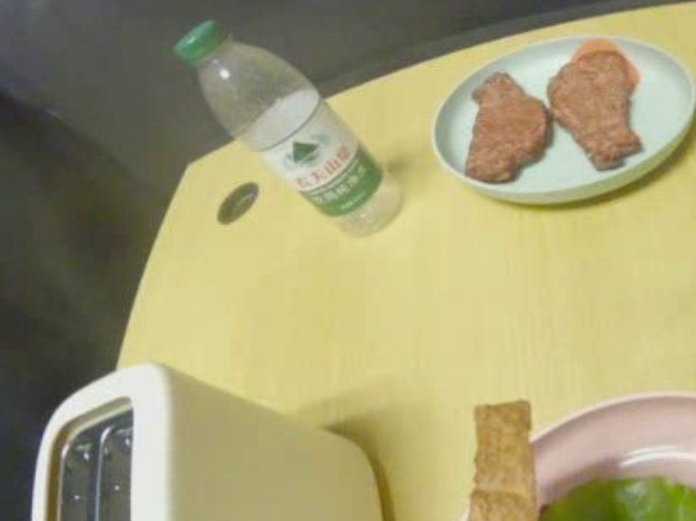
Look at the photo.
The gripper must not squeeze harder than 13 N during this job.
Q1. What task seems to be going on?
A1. preparing a meal

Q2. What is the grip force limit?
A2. 13 N

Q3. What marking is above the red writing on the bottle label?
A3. a green triangle, like a mountain

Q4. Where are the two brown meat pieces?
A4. on the pale blue plate

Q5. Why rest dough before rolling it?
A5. to relax the gluten

Q6. From the camera's point of view, which is nearer: the spot at (217, 276) or the spot at (392, 207)?
A6. spot at (392, 207)

